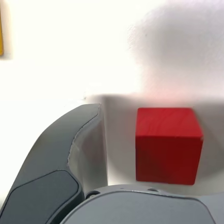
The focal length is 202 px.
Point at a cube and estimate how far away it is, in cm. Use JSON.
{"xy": [168, 147], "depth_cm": 12.4}
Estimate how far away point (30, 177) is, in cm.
7.6
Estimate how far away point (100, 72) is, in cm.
15.0
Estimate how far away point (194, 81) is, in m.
0.139
